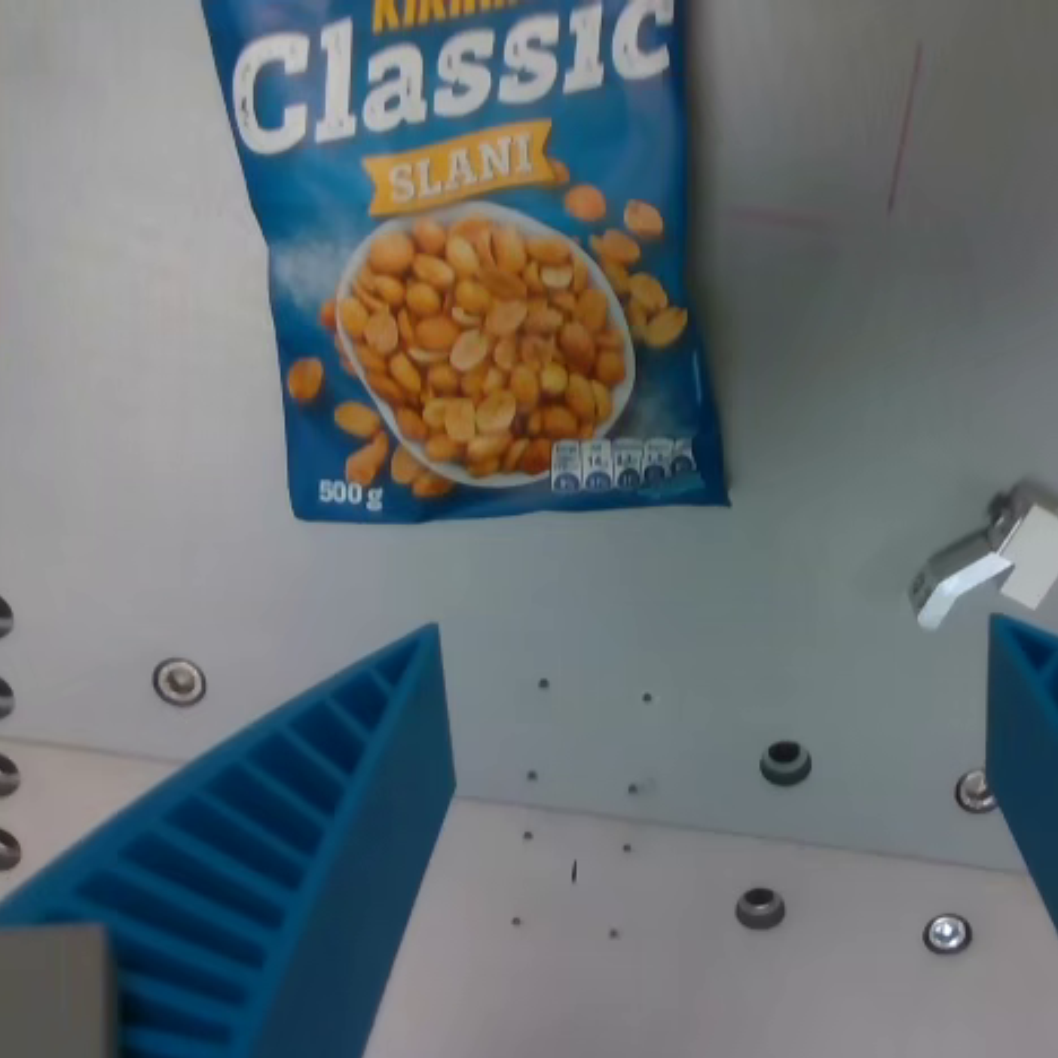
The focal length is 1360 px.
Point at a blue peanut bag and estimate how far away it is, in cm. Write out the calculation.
Location: (466, 163)
Edge pixels: (269, 270), (684, 231)
Size in pixels = √((684 − 269)² + (270 − 231)²) = 417 px
Actual size ≈ 12.3 cm
Depth = focal length × actual size / size in pixels = 1360 × 12.3 / 417 = 40.1 cm
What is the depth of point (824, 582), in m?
0.459
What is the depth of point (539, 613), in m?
0.463
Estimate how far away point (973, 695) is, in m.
0.475
